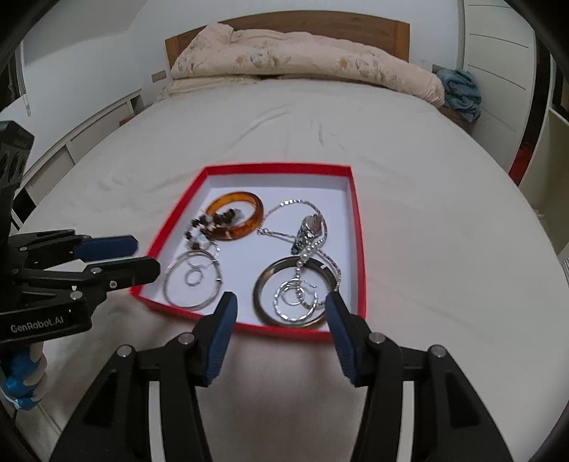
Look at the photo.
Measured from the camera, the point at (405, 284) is 8in away.
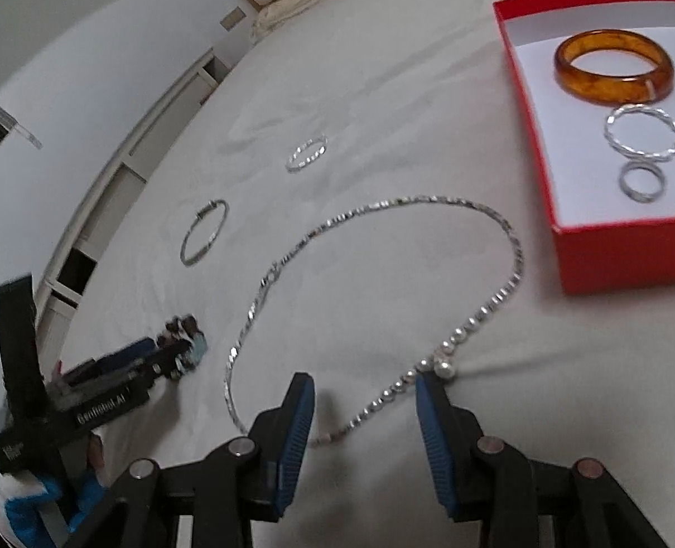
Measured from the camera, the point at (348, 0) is 26in away.
